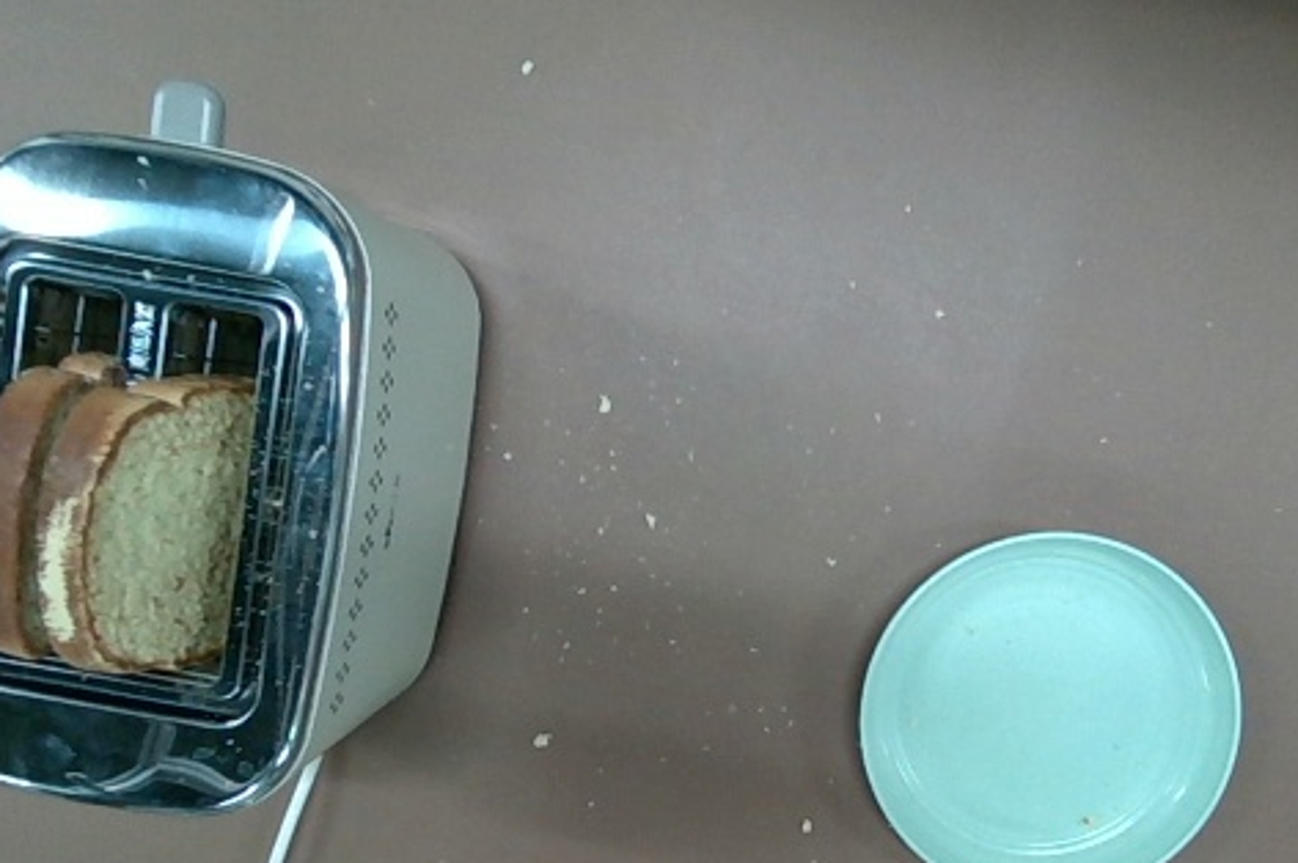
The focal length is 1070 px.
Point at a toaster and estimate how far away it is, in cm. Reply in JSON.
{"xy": [166, 251], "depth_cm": 37.8}
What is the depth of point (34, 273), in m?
0.38
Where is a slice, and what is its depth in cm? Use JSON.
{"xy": [147, 468], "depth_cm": 35.9}
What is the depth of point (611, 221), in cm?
55.4
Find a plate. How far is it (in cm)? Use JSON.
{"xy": [1051, 715], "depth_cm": 56.9}
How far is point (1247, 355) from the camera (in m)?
0.56
